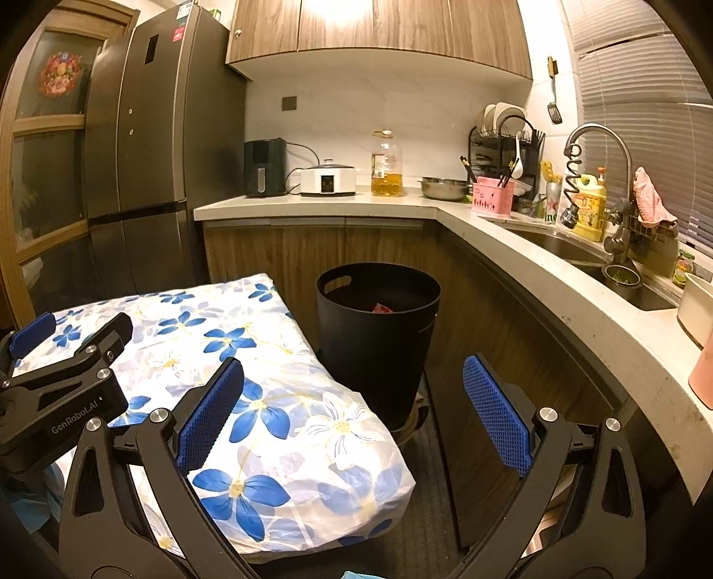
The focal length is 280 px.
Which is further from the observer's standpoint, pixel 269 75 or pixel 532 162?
pixel 269 75

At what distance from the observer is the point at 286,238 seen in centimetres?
102.0

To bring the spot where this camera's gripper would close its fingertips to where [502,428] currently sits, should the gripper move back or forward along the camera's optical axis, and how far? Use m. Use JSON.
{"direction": "back", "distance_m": 0.052}

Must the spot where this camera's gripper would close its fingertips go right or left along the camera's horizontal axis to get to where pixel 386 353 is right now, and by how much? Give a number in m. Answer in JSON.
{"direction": "right", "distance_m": 0.051}

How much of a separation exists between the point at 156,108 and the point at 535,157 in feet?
5.39

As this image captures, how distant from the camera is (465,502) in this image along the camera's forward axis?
480 mm

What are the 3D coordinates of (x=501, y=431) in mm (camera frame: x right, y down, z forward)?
(54, 54, 77)

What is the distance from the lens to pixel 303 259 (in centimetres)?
104.9

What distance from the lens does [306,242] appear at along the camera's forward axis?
3.355 feet

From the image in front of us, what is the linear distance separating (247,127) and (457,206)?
1.25 metres

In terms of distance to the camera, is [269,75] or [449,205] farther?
[269,75]

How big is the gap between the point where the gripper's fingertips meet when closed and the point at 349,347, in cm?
29.6

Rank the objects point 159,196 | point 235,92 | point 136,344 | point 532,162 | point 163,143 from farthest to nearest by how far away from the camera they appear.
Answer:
point 235,92 → point 532,162 → point 159,196 → point 163,143 → point 136,344

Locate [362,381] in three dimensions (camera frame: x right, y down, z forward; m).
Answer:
(0.017, 0.168, 0.442)

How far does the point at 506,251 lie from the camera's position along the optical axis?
431 millimetres

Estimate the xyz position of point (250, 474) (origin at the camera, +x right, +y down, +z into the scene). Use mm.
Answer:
(-107, 198, 215)

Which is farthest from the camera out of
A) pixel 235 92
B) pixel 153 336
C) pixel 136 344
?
pixel 235 92

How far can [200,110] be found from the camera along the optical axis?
2.768 feet

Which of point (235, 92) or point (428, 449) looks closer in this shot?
point (428, 449)

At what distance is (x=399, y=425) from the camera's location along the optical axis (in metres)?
0.53

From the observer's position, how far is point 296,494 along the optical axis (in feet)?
0.66

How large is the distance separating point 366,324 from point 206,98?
1193 mm

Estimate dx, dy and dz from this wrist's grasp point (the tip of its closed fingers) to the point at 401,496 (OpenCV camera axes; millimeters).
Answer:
(48, 178, 78)

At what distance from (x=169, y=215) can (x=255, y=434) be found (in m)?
0.95

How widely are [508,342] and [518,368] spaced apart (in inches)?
2.58

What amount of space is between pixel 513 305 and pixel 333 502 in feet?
1.46

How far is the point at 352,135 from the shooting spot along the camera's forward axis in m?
1.34
